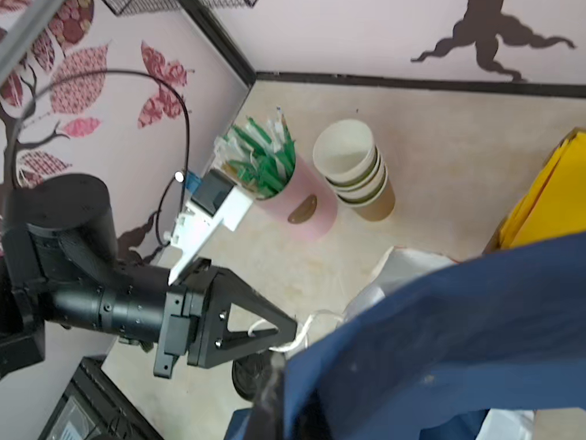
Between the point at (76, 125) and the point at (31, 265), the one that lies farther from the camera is the point at (76, 125).
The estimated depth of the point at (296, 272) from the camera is 696 mm.
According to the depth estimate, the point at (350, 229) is 675 mm from the camera.
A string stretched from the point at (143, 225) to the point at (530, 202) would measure 767 mm.
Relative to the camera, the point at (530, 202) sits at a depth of 518 mm.
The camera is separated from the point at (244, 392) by 629 mm.
